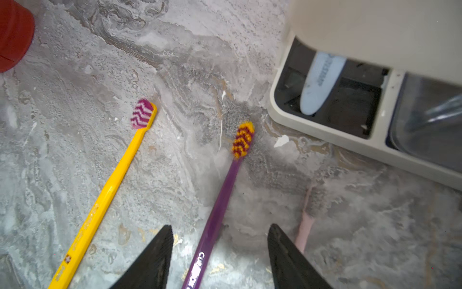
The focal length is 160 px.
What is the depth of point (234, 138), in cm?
13.7
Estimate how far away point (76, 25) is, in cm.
19.5
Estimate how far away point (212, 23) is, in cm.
15.7
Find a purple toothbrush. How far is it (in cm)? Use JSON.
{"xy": [221, 198], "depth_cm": 12.6}
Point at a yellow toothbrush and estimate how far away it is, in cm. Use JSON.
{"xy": [107, 192], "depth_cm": 14.4}
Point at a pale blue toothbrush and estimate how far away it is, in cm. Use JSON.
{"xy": [320, 82], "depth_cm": 9.6}
